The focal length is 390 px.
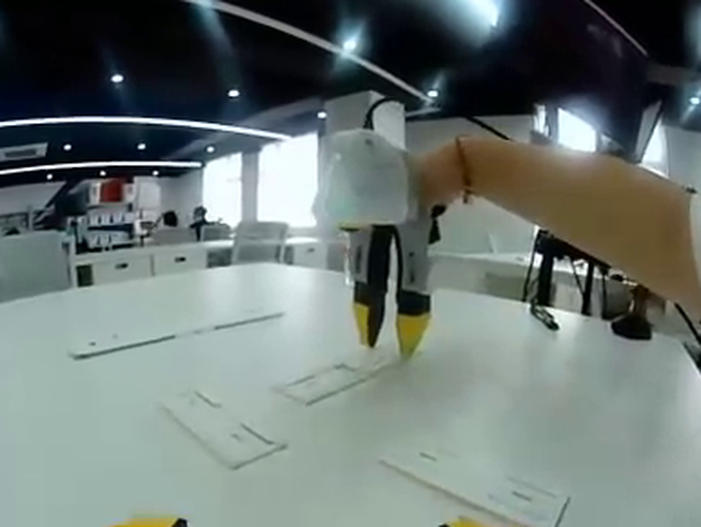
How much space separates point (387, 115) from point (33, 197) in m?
5.988

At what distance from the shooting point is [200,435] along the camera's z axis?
0.212 m

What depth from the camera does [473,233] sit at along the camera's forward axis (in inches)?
191.69

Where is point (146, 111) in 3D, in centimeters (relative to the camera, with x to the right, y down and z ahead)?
(-264.4, -221.1, 442.1)

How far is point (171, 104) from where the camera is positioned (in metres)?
4.371

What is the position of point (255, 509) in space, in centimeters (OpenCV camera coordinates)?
(-4.4, 11.5, 15.0)

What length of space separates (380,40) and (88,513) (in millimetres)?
3997

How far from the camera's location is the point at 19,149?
3.935 meters

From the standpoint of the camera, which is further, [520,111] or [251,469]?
[520,111]

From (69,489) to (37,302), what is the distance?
0.729 meters

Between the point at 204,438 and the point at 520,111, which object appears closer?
the point at 204,438

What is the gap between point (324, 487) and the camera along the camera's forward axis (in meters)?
0.172

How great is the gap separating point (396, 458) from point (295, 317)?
14.21 inches

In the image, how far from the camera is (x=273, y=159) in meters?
5.999

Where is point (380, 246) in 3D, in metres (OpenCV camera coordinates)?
(0.029, -0.017, 0.374)

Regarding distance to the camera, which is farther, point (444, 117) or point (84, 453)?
point (444, 117)

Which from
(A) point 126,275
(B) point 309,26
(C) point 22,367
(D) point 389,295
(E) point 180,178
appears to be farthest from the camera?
(E) point 180,178

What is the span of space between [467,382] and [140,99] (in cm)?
507.0

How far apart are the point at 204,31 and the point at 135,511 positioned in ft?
12.612

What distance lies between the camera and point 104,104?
12.586ft

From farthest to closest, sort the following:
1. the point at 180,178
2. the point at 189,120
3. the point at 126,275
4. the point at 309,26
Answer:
the point at 180,178, the point at 189,120, the point at 309,26, the point at 126,275

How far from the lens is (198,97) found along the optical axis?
14.279ft

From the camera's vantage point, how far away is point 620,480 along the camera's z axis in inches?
6.60
